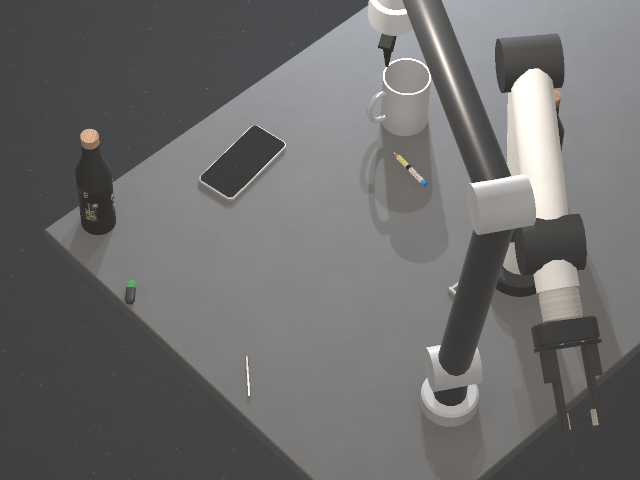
1. Does the mug at pixel (403, 97) fall at a range of less than 5 m from the camera? Write 1 for yes and 0 for no.
1
2. Say the depth of the bottle at pixel (94, 187). [m] Tell me briefly.
Seen from the camera, the bottle at pixel (94, 187) lies at a depth of 3.76 m.
3. So how far away from us is the phone at pixel (242, 163) in this picture (m)? Tell me briefly.
Along the camera's viewing axis, the phone at pixel (242, 163) is 3.95 m out.
4. How far into the scene is point (439, 398), counting from the camera (m)? Tell me briefly.
The distance between the lens and point (439, 398) is 3.62 m.
5. Does point (503, 288) sit beyond the 2.2 m mark from the camera? Write 1 for yes and 0 for no.
1
6. For this image, determine the depth of point (551, 117). [m] Tell me briefly.
Measured from the camera, point (551, 117) is 3.48 m away.
7. I need to know which is nearer the camera, point (515, 465) or point (609, 315). Tell me briefly.
Of point (515, 465) and point (609, 315), nearest the camera position is point (609, 315).
